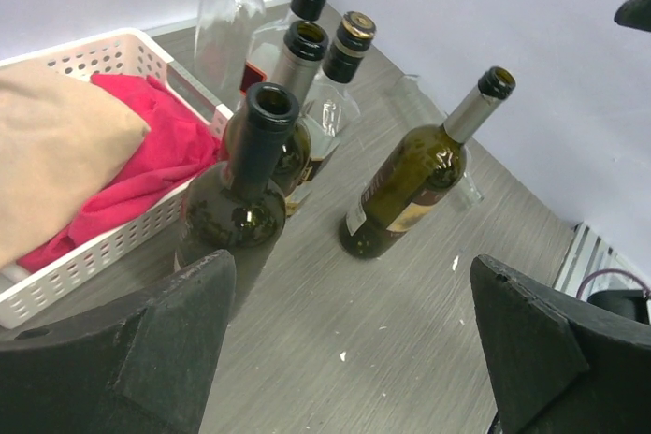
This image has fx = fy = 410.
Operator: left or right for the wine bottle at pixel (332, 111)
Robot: Left.
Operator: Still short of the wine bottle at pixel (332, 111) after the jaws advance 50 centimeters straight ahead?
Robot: No.
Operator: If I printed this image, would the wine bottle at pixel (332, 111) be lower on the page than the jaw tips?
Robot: No.
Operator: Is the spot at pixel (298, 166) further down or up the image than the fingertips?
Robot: Up.
